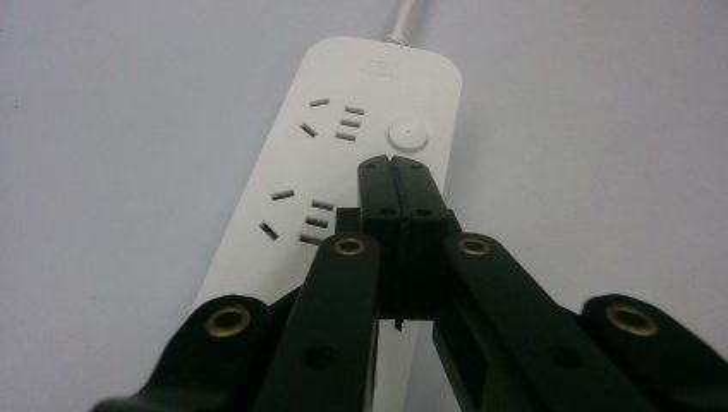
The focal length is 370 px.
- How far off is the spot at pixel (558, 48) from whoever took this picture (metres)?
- 0.207 metres
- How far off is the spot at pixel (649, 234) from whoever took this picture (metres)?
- 0.157 metres
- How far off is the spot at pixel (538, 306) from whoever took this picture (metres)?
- 0.061 metres
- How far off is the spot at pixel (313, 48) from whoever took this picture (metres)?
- 0.164 metres
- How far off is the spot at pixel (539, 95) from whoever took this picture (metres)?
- 0.192 metres
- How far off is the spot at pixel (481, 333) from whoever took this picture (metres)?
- 0.061 metres
